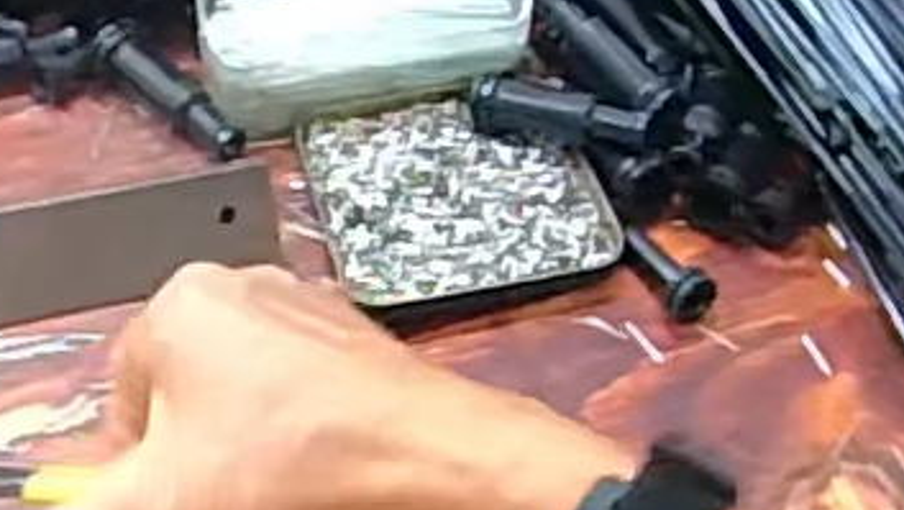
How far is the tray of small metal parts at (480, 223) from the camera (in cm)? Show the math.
Edge pixels: (320, 236), (595, 173)
True size ≈ 9.8 cm
Apparent size = sqrt((595 - 320)^2 + (236 - 173)^2) = 282 px
Focal length ≈ 1450 px
Depth = focal length * true size / apparent size = 1450 * 9.8 / 282 = 50.4 cm
